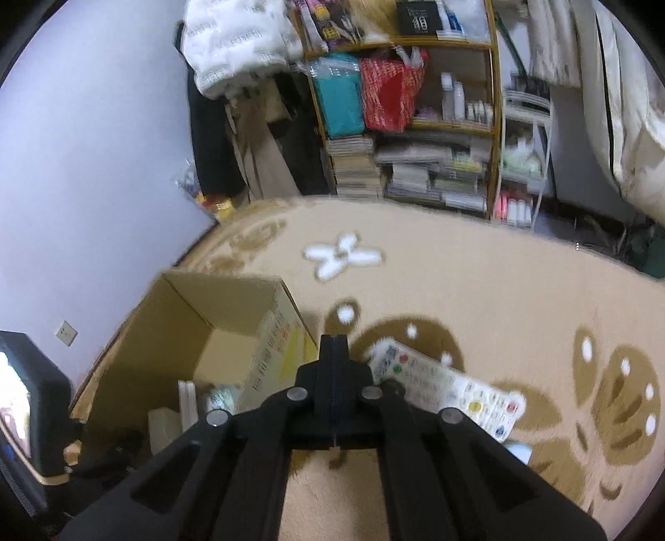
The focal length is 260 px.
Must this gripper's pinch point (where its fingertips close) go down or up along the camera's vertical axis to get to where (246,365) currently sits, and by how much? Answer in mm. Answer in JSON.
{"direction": "down", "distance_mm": 57}

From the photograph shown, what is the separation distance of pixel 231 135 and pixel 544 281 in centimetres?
104.6

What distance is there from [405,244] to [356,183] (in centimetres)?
77.2

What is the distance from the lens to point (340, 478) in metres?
0.17

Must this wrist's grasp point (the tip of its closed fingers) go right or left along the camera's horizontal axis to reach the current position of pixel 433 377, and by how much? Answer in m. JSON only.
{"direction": "right", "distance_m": 0.085}

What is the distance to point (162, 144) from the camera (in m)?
0.83

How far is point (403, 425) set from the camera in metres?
0.06

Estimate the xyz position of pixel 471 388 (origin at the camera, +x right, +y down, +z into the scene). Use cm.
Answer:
(11.7, 9.5, 17.8)

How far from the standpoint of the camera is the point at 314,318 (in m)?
0.28

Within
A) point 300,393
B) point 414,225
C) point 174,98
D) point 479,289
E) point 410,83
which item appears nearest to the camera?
point 300,393

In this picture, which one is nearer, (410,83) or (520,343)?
(520,343)

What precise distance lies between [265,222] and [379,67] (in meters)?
0.63

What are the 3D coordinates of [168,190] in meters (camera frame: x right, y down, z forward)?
(-0.739, -0.387, 0.943)

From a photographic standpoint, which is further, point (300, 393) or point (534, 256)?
point (534, 256)

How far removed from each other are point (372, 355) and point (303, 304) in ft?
0.34

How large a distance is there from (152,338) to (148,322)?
0.66 inches

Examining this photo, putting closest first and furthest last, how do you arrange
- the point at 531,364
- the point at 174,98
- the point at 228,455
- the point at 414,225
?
the point at 228,455, the point at 531,364, the point at 414,225, the point at 174,98

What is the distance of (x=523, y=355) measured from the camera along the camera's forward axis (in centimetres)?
19.6

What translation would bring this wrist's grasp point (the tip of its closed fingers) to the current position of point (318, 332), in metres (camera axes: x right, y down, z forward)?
(-0.016, 0.022, 0.135)

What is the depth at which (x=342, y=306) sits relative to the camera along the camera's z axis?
0.925ft

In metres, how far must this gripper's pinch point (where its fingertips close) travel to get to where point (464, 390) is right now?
0.13

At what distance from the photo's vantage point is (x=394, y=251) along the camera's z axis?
33.1 cm

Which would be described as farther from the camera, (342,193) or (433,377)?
(342,193)

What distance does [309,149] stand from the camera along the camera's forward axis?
1.02 meters

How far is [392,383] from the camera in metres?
0.20

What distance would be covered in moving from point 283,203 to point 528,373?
50.7cm

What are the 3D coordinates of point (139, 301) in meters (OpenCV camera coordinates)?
(-0.897, 0.116, 0.939)
